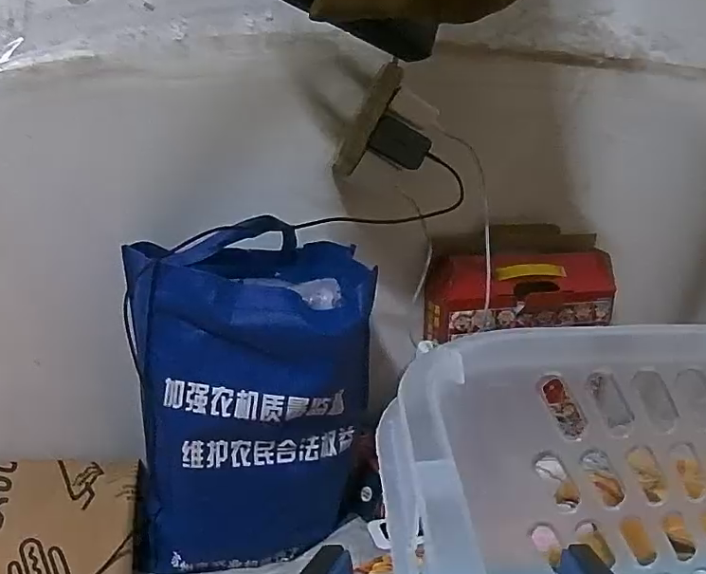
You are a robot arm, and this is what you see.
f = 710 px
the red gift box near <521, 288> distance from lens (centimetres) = 88.5
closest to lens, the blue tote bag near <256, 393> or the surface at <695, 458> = surface at <695, 458>
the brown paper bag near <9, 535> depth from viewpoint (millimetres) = 689
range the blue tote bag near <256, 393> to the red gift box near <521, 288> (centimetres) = 38.2
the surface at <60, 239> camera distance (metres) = 0.728
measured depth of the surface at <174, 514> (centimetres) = 70.1
